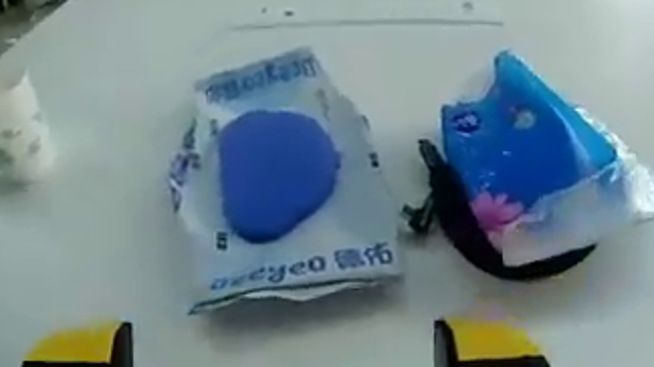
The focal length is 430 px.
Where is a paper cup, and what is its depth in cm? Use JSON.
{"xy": [9, 128], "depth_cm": 27.7}
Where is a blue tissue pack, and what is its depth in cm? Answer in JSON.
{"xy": [543, 162], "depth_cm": 17.1}
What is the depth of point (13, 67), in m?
0.54
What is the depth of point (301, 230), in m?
0.22
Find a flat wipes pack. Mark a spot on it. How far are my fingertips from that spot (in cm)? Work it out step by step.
Where the fingertips would meet: pixel (318, 317), depth ~ 12.8 cm
Flat wipes pack: pixel (283, 176), depth ~ 24.9 cm
Ahead = object depth - fingertip depth = 24.9 - 12.8 = 12.1 cm
Right of the fingertips ~ -1.1 cm
Down from the fingertips ~ -3.6 cm
Total distance = sqrt(ahead**2 + right**2 + down**2) = sqrt(12.1**2 + (-1.1)**2 + (-3.6)**2) = 12.7 cm
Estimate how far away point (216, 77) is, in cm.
33.0
